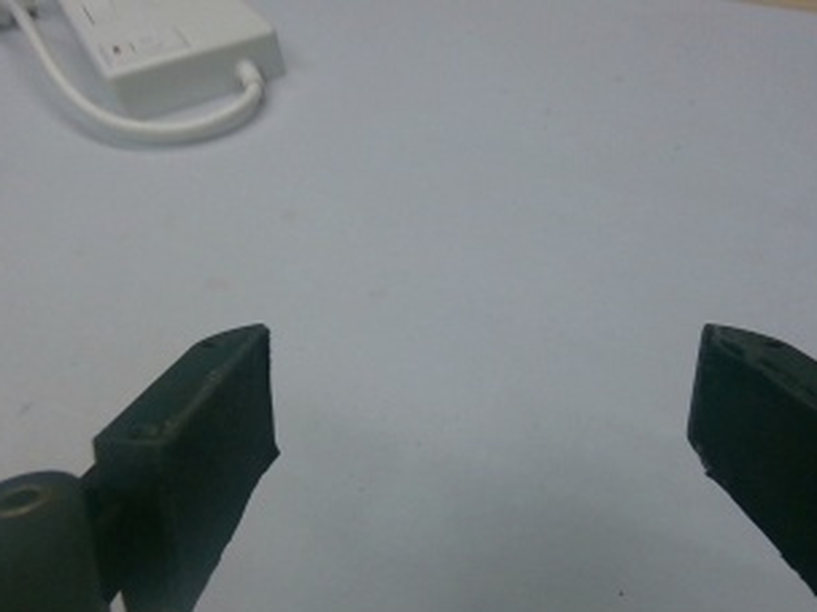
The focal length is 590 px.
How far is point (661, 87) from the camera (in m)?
0.299
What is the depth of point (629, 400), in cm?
17.8
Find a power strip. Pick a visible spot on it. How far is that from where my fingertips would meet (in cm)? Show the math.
Where the fingertips would meet: at (474, 357), depth ≈ 11.2 cm
Power strip: at (168, 47), depth ≈ 28.2 cm
Ahead = object depth − fingertip depth = 28.2 − 11.2 = 17.0 cm
Right of the fingertips ≈ -13.4 cm
Down from the fingertips ≈ -14.0 cm
Straight-line distance = √(ahead² + right² + down²) = √(17.0² + (-13.4)² + (-14.0)²) = 25.8 cm
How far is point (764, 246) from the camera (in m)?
0.221
